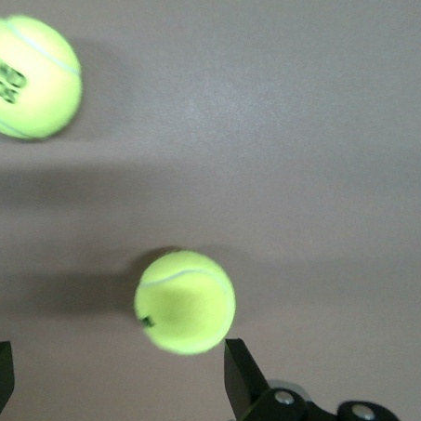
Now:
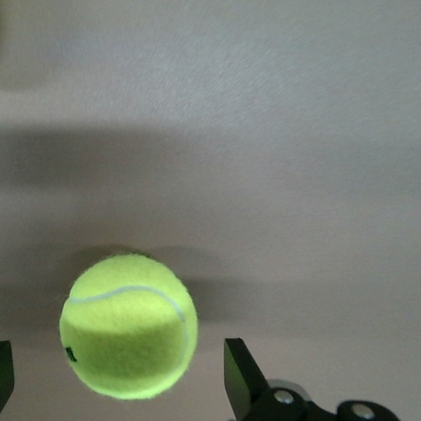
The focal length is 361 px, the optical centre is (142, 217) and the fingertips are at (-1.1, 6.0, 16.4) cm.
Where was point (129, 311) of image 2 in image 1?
[188, 288]
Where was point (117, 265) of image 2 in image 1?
[176, 257]
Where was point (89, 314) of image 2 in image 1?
[161, 291]
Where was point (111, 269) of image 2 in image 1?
[172, 259]
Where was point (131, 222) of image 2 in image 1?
[179, 228]
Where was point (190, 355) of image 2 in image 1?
[230, 320]
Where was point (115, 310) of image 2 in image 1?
[179, 287]
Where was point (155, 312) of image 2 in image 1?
[207, 287]
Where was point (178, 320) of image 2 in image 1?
[223, 292]
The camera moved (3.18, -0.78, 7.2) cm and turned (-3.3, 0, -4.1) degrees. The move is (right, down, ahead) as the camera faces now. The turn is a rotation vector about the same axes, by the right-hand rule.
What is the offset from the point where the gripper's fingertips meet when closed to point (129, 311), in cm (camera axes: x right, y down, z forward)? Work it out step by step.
In image 1: (188, 288)
Lens distortion: small
Without the rotation = (188, 288) rotated by (3.3, 0, 4.1) degrees = (183, 270)
Shift in x = 183 - 129 = 54 px
Pixels from centre = 183 - 142 = 41 px
Depth = (focal length * move right - pixels from centre * move ahead) / shift = (361 * 3.18 - 41 * 7.2) / 54 = (1147.98 - 295.2) / 54 = 852.78 / 54 = 15.8 cm
Right of the camera = (x - centre x) * depth / focal length = (129 - 142) * 15.8 / 361 = -0.6 cm
Down from the camera = (y - centre y) * depth / focal length = (311 - 217) * 15.8 / 361 = 4.1 cm
From the fingertips = (right, down, depth) - fingertips = (-0.6, 4.1, 15.8) - (-1.1, 6.0, 16.4) = (0.5, -1.9, -0.6) cm
Between the fingers? no
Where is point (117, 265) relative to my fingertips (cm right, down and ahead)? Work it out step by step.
In image 1: (176, 257)
Lens distortion: small
Without the rotation = (176, 257) rotated by (3.3, 0, 4.1) degrees = (174, 238)
Shift in x = 174 - 117 = 57 px
Pixels from centre = 174 - 142 = 32 px
Depth = (focal length * move right - pixels from centre * move ahead) / shift = (361 * 3.18 - 32 * 7.2) / 57 = (1147.98 - 230.4) / 57 = 917.58 / 57 = 16.1 cm
Right of the camera = (x - centre x) * depth / focal length = (117 - 142) * 16.1 / 361 = -1.1 cm
Down from the camera = (y - centre y) * depth / focal length = (265 - 217) * 16.1 / 361 = 2.1 cm
From the fingertips = (right, down, depth) - fingertips = (-1.1, 2.1, 16.1) - (-1.1, 6.0, 16.4) = (0.0, -3.9, -0.3) cm
Between the fingers? no
